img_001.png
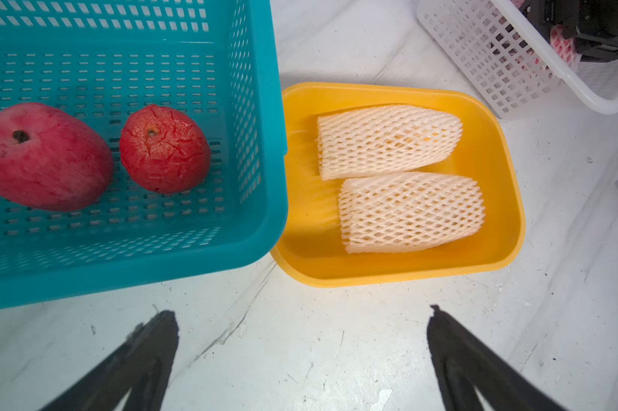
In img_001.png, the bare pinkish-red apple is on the left.
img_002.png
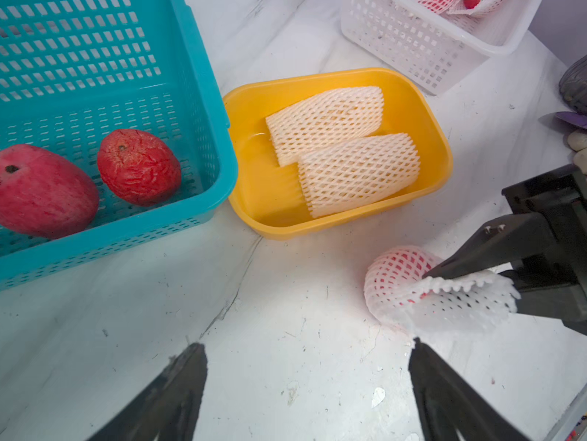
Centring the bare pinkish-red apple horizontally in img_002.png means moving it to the right.
